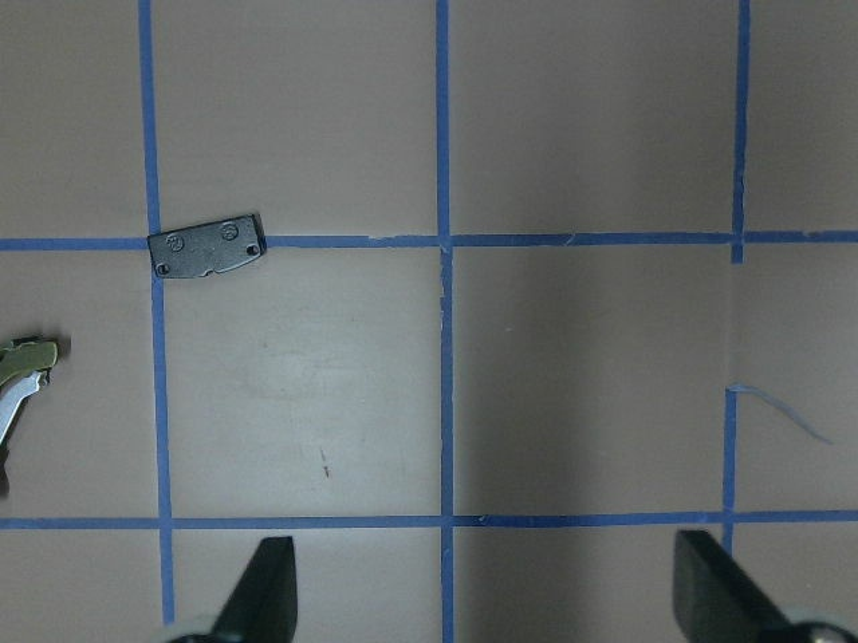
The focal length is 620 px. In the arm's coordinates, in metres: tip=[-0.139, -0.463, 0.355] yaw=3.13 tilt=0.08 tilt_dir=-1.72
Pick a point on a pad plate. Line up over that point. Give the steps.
Pad plate: at (208, 251)
Spot straight below the gripper: (446, 378)
Gap right in the image ~ -0.191 m
Gap up in the image ~ 0.109 m
Image right, in the arm's axes = (cos(yaw), sin(yaw)) = (cos(3.13), sin(3.13)) = (-1.000, 0.012)
Image up, in the arm's axes = (-sin(yaw), cos(yaw)) = (-0.012, -1.000)
Move = gap right * image right + gap up * image up = -0.191 * (-1.000, 0.012) + 0.109 * (-0.012, -1.000) = (0.190, -0.111) m
Target = tip + move = (-0.139, -0.463) + (0.190, -0.111) = (0.051, -0.574) m
Distance to move = sqrt(0.190**2 + (-0.111)**2) = 0.220 m
Lined up to begin with (within 0.02 m)? 0.220 >= 0.02, so no
